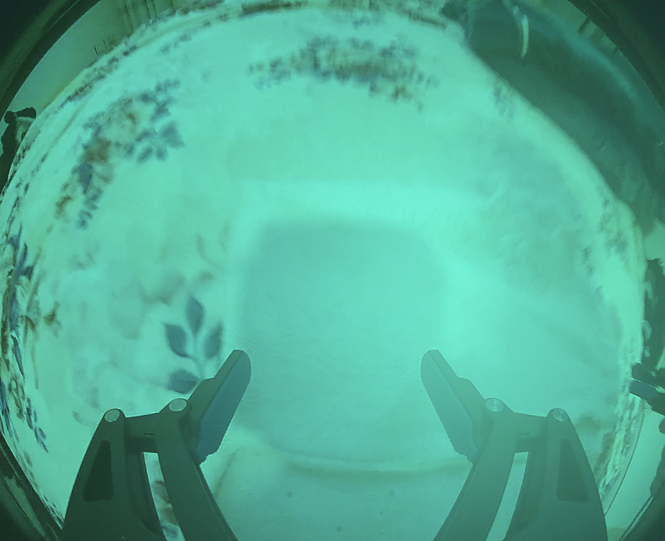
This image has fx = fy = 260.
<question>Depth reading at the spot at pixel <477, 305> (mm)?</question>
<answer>173</answer>
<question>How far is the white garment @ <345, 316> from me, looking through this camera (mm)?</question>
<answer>159</answer>
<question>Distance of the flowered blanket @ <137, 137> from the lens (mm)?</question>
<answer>174</answer>
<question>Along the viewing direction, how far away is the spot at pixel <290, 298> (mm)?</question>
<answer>158</answer>
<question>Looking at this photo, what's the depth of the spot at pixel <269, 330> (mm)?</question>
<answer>152</answer>
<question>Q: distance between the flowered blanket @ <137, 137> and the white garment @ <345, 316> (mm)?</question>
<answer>274</answer>
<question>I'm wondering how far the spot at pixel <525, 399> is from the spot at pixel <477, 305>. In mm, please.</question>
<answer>102</answer>
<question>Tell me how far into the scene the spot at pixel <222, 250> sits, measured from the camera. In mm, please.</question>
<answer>162</answer>
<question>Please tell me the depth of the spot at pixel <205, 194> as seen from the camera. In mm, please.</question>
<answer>171</answer>
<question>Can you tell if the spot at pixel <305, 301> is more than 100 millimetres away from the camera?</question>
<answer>Yes.</answer>
